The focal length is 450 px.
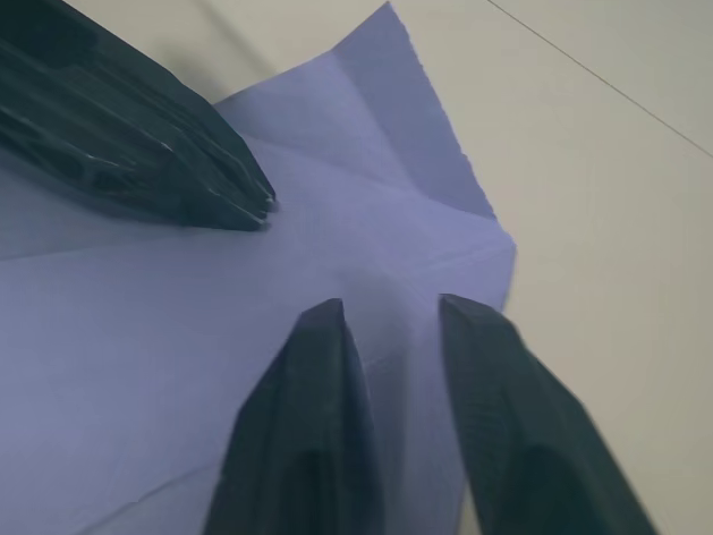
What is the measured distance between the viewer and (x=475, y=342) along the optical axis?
0.242 ft

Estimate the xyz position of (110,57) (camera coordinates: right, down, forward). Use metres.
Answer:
(-0.050, -0.042, 0.088)

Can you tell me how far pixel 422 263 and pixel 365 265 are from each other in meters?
0.016

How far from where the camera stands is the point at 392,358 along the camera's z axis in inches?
4.05

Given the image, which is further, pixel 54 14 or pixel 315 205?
pixel 315 205

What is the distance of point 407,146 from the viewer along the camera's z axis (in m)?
0.137

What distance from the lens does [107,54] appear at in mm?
88

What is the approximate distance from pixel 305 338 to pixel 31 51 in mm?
72

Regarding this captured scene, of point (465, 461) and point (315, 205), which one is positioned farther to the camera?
point (315, 205)

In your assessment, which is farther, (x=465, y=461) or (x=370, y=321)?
(x=370, y=321)

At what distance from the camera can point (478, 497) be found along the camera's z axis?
7.2 cm

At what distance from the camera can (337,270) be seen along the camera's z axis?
11.3 centimetres

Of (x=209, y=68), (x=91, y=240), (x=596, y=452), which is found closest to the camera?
(x=596, y=452)

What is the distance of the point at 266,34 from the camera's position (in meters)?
0.148

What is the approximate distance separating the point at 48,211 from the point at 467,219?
0.107 meters

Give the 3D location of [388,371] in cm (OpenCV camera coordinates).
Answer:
(0.7, 2.3, 10.0)

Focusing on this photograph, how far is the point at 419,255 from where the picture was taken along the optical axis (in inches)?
4.74

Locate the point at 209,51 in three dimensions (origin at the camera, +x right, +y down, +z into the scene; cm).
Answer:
(-4.7, -6.9, 14.1)

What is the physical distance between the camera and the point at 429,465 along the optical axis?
0.287ft

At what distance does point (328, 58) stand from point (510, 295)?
9.5cm

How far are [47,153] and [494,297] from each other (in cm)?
10.8

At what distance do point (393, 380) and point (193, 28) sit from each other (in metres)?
0.129

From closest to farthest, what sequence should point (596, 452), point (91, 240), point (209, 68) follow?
point (596, 452) < point (91, 240) < point (209, 68)
